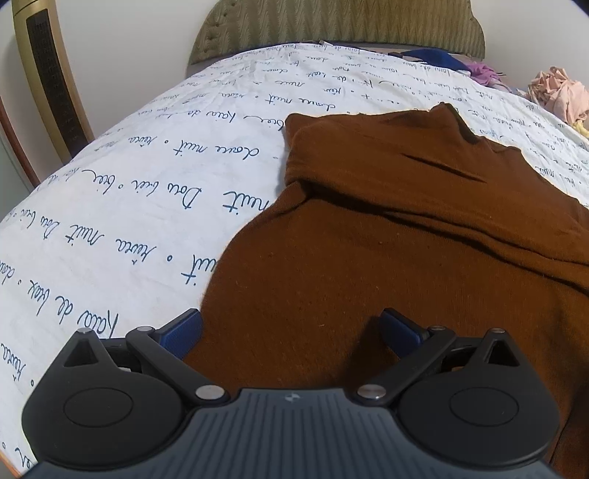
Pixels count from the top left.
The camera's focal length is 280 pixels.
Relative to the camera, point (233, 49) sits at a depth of 31in.
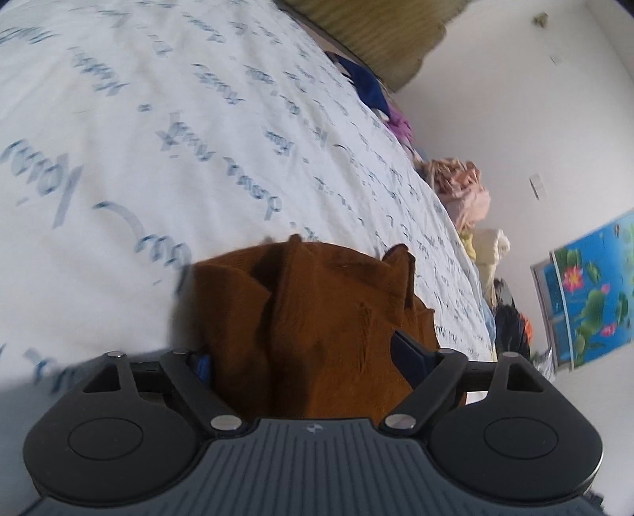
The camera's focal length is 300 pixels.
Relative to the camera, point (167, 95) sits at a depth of 5in.
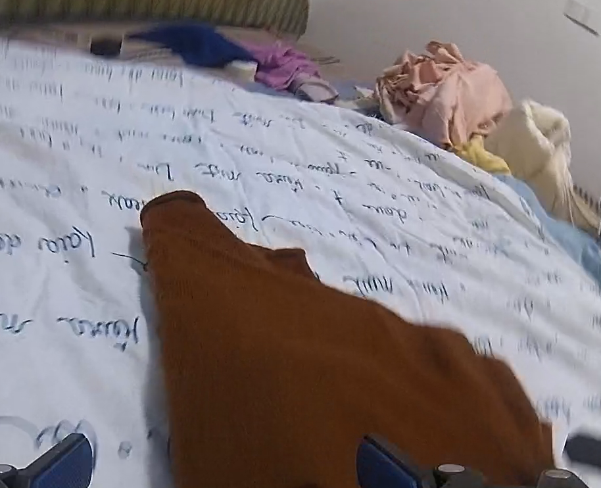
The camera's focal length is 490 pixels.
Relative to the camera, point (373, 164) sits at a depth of 24in.
